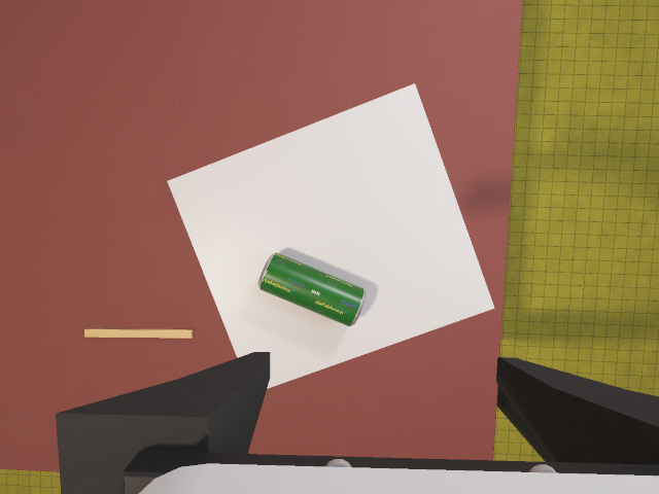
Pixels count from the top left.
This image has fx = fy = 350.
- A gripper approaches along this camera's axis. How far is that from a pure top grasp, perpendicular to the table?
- 4°
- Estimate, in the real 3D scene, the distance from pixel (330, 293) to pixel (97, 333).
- 13.5 inches
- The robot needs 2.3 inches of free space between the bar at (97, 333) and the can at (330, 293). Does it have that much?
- yes
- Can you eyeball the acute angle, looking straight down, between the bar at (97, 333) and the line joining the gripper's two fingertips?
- 1°
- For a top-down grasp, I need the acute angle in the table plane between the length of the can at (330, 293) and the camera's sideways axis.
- 22°
